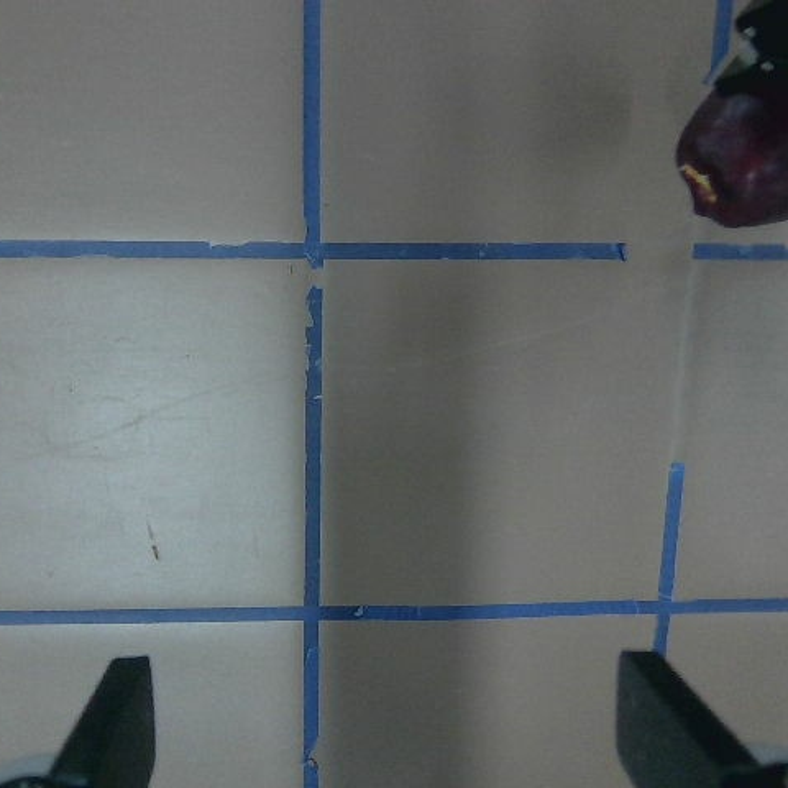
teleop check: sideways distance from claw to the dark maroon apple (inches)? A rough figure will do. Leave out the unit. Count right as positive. 8
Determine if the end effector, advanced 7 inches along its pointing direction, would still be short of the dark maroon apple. Yes
